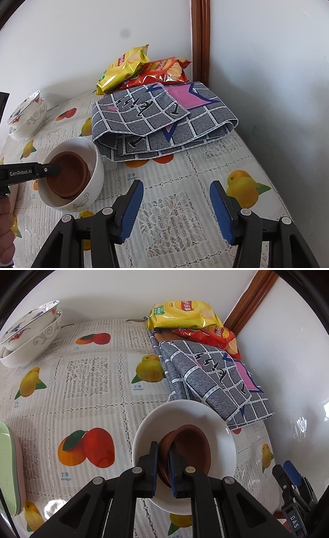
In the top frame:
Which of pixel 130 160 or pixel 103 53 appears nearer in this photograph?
pixel 130 160

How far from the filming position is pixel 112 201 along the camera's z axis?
19.1cm

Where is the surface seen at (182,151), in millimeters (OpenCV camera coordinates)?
(30, 29, 245)

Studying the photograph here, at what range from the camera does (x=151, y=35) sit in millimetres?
438

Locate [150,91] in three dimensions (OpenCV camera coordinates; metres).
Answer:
(-0.032, -0.093, 0.307)

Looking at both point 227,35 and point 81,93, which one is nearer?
point 227,35

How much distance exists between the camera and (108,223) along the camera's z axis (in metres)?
0.07

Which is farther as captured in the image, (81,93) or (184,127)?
(81,93)

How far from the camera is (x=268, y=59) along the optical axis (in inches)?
9.47

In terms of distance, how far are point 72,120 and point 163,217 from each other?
1.165ft

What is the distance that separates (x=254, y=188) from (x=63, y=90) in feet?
2.15

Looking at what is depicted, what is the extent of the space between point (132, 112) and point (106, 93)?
19.0cm

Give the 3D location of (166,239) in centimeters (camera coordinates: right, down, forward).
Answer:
(-0.1, 13.0, 14.7)

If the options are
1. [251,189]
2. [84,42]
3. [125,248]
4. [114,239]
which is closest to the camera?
[114,239]

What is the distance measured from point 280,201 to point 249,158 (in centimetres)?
9.3

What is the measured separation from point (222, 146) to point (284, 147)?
18.3cm

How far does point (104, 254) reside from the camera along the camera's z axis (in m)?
0.04

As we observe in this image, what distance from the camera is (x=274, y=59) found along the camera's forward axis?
0.22 metres

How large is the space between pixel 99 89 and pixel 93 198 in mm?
334

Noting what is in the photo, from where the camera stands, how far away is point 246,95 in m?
0.36

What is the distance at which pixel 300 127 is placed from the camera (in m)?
0.20

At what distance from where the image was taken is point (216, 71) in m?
0.47

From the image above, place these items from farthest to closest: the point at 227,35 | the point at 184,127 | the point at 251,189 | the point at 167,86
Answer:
1. the point at 227,35
2. the point at 167,86
3. the point at 184,127
4. the point at 251,189
